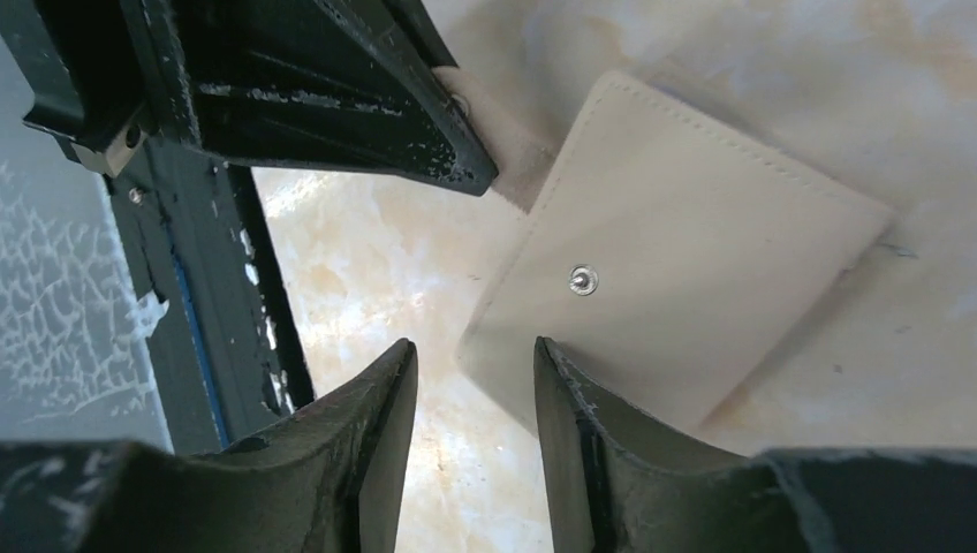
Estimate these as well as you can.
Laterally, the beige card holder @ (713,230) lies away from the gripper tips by 59 mm to the right.
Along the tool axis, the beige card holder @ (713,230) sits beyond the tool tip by 7 mm.
